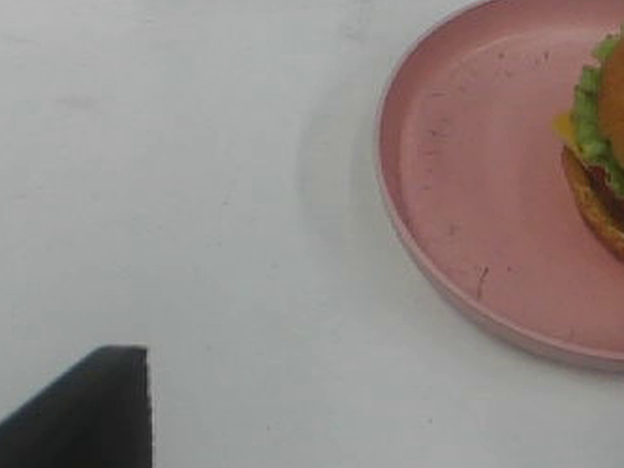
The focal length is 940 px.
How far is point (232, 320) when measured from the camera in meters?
0.404

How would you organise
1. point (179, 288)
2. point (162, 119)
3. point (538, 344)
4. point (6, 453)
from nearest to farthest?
1. point (6, 453)
2. point (538, 344)
3. point (179, 288)
4. point (162, 119)

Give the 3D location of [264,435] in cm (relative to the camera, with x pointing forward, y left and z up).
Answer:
(37.4, 1.8, -7.8)

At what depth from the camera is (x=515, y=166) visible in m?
0.430

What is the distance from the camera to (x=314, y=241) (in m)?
0.423

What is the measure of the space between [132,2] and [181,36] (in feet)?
0.132

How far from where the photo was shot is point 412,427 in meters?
0.371

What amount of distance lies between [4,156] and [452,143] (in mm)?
213

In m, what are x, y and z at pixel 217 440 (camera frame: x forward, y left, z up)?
(0.374, 0.036, -0.079)

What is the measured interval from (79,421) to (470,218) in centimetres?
33.2

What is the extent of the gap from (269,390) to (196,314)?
48 millimetres

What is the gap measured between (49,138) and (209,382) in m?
0.157

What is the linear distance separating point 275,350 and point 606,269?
14.5 cm

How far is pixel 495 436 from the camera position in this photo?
366 millimetres

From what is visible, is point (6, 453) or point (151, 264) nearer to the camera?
point (6, 453)

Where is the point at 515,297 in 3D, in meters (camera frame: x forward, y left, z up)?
(0.392, -0.086, -0.027)

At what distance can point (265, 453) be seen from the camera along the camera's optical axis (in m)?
0.370

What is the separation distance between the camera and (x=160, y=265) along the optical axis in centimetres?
42.1

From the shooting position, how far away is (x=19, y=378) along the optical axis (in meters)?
0.396

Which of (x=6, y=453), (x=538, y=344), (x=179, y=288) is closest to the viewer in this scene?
(x=6, y=453)

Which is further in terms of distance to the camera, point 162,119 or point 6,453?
point 162,119

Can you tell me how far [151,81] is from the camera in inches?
19.09
